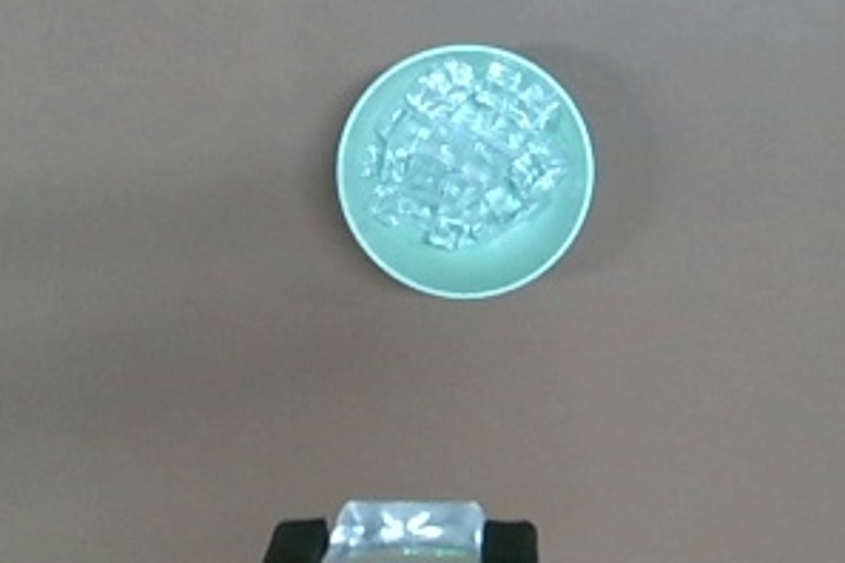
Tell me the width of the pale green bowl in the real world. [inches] ~5 inches.
